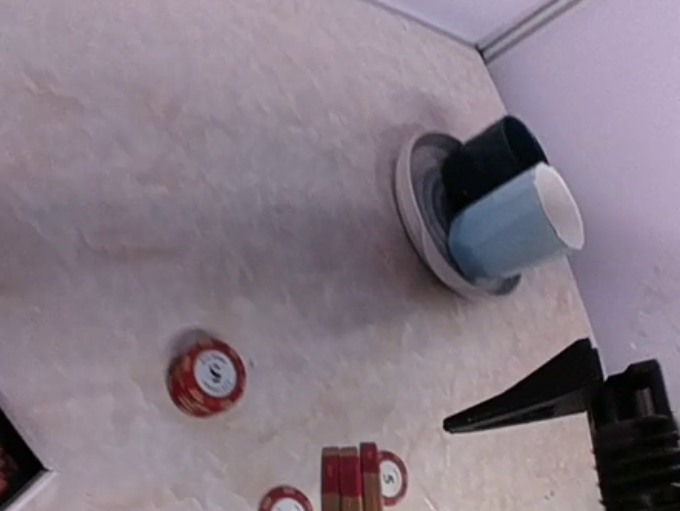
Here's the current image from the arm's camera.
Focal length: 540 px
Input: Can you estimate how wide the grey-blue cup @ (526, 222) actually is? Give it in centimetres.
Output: 7.2 centimetres
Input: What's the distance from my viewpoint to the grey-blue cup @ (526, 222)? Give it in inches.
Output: 17.0 inches
